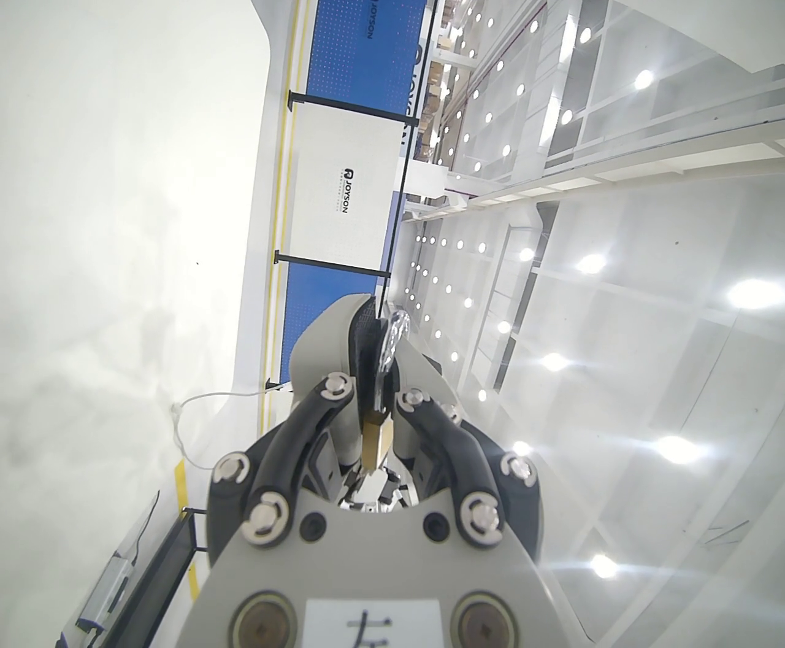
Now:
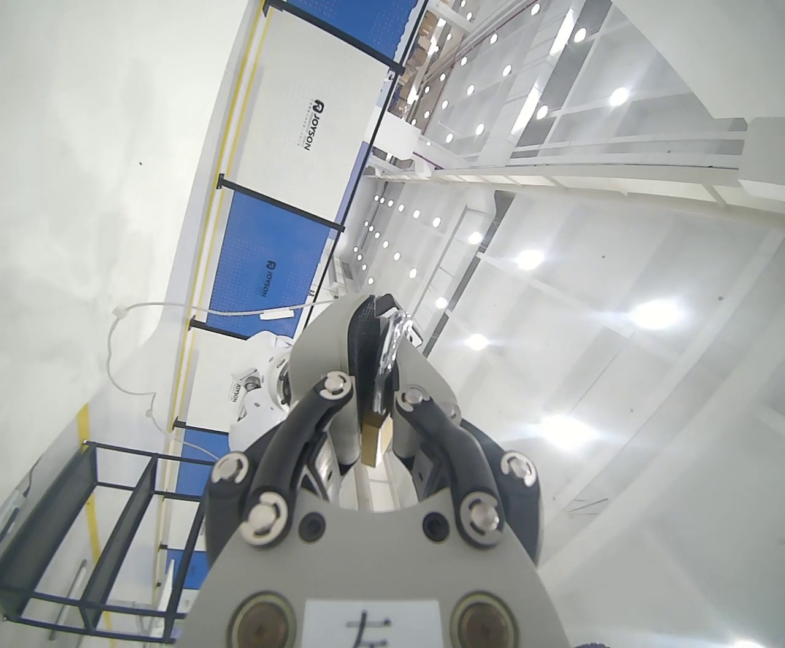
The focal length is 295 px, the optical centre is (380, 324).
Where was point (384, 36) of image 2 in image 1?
[394, 98]
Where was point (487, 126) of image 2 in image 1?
[513, 145]
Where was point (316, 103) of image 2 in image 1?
[346, 171]
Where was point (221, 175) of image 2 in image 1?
[276, 252]
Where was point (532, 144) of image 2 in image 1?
[564, 149]
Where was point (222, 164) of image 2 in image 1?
[276, 242]
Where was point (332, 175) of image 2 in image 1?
[371, 229]
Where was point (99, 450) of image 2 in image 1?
[197, 516]
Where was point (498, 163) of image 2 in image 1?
[533, 176]
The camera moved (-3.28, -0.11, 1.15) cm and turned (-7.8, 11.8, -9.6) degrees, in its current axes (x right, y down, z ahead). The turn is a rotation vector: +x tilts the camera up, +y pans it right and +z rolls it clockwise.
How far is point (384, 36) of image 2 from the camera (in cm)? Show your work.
Same point in image 1: (394, 98)
Lens distortion: too large to triangulate
Depth ≈ 206.0 cm
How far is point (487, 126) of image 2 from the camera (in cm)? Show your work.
Same point in image 1: (513, 145)
Lens distortion: small
With the camera's turn undone = (513, 145) rotated by (7.8, -11.8, 9.6) degrees = (484, 124)
Disparity in x = 484 - 487 = -3 px, too small to triangulate
Depth ≈ 755.5 cm
